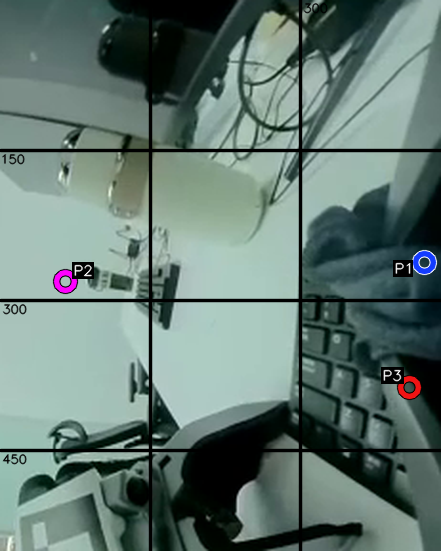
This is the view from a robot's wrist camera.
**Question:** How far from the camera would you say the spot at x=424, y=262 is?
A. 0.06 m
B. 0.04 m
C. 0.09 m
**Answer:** C.

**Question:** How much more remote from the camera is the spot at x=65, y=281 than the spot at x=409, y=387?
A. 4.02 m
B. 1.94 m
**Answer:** B.

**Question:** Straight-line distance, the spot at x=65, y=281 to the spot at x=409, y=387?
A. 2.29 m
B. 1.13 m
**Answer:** A.

